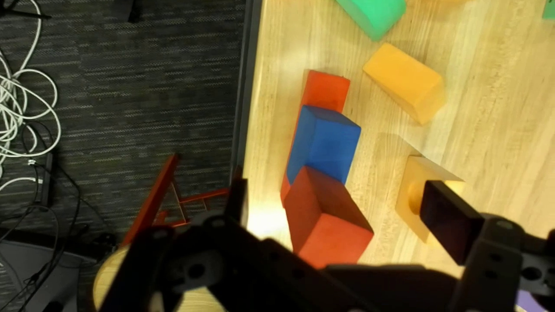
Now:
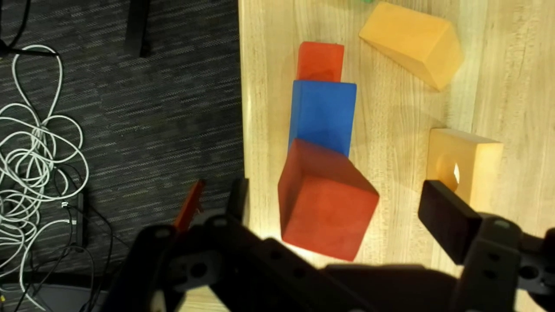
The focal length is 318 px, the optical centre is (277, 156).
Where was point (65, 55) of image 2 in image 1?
[45, 6]
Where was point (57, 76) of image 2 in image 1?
[35, 28]
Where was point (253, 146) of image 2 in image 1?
[254, 152]
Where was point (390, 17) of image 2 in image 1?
[391, 59]
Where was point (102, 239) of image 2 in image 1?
[68, 201]
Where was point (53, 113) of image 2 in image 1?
[26, 66]
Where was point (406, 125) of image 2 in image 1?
[389, 150]
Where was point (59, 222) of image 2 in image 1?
[24, 180]
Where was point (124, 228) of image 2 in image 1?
[93, 192]
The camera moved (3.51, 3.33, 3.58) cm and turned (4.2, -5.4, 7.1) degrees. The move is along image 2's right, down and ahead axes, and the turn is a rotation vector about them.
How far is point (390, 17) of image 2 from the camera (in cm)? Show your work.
Match in image 1: (391, 59)
Lens distortion: small
Without the rotation = (391, 59) rotated by (-4.2, 5.4, -7.1) degrees = (411, 66)
Disparity in y = 66 − 17 = 49 px
Pixels from centre = 66 − 156 = -90 px
Depth = (focal length × move down − pixels from centre × move ahead) / disparity = (318 × 3.33 − (-90) × 3.58) / 49 = (1058.94 − (-322.2)) / 49 = 1381.14 / 49 = 28.2 cm
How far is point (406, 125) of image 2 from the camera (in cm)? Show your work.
Match in image 1: (389, 150)
Lens distortion: small
Without the rotation = (389, 150) rotated by (-4.2, 5.4, -7.1) degrees = (424, 157)
Disparity in y = 157 − 125 = 32 px
Pixels from centre = 157 − 156 = 1 px
Depth = (focal length × move down − pixels from centre × move ahead) / disparity = (318 × 3.33 − 1 × 3.58) / 32 = (1058.94 − 3.58) / 32 = 1055.36 / 32 = 33.0 cm
